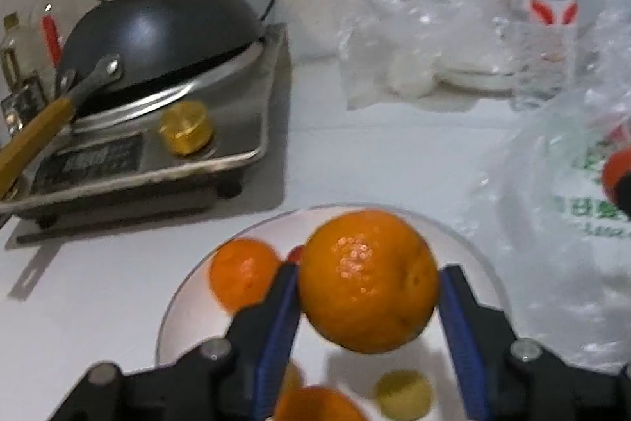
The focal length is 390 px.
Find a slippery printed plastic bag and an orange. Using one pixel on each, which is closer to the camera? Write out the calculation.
Slippery printed plastic bag: at (606, 288), depth ~ 20.3 cm
Orange: at (368, 271), depth ~ 10.1 cm
Depths: 10.1 < 20.3
Closer: orange
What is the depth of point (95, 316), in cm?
22.0
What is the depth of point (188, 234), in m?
0.294
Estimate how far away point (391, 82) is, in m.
0.458
